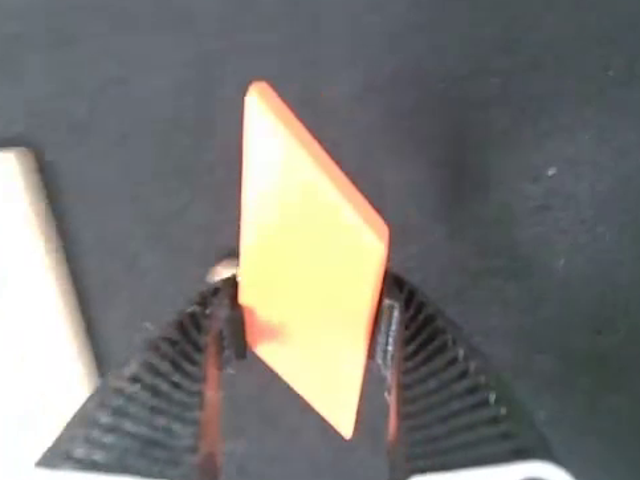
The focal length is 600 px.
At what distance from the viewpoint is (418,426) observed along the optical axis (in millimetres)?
88

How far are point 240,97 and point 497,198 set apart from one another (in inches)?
3.03

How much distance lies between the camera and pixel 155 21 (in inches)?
6.11

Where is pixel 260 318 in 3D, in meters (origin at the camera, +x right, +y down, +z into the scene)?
(-0.013, 0.017, 0.130)

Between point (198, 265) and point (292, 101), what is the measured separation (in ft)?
0.19

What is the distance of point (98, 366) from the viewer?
0.20 meters

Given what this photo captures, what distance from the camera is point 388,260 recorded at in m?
0.18

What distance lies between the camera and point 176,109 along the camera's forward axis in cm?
16.4

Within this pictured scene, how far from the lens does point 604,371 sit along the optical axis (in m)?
0.19

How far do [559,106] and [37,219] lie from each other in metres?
0.15

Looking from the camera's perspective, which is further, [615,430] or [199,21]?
[615,430]

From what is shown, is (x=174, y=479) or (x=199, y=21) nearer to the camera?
(x=174, y=479)

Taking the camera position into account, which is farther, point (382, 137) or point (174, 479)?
point (382, 137)

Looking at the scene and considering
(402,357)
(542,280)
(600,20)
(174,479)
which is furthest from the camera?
(542,280)

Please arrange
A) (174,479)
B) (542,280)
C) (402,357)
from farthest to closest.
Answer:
(542,280) → (402,357) → (174,479)

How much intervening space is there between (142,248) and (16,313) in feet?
0.14

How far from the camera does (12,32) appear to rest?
0.16 metres

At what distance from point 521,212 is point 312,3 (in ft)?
0.27

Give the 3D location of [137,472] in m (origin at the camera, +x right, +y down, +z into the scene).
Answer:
(-0.024, 0.030, 0.081)

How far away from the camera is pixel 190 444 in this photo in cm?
8.5

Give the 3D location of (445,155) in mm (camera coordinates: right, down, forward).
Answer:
(35, -23, 164)

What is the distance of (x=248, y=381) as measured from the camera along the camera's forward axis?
7.76 inches

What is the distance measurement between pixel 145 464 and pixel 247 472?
0.14 metres
